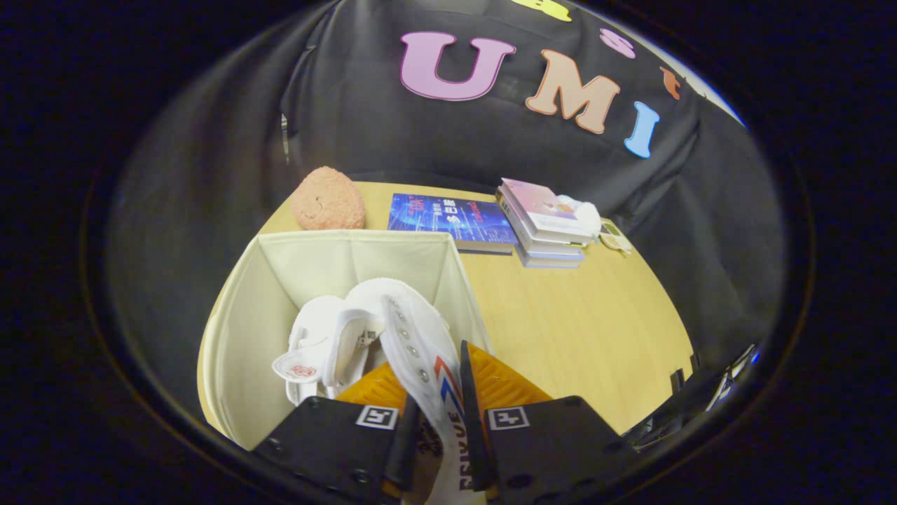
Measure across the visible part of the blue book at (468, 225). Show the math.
True size ≈ 26.0 cm
Endpoints: (389, 216), (513, 231)
Size in the image = √((513 - 389)² + (231 - 216)²) = 125 px
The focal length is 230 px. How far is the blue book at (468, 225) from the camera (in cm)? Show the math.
Distance = focal length × true size / size in the image = 230 × 26.0 / 125 = 47.8 cm
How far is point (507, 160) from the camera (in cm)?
67.8
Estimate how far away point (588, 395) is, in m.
0.26
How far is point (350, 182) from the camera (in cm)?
39.9
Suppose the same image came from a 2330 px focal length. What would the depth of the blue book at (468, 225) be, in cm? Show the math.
Distance = focal length × true size / size in the image = 2330 × 26.0 / 125 = 484.6 cm
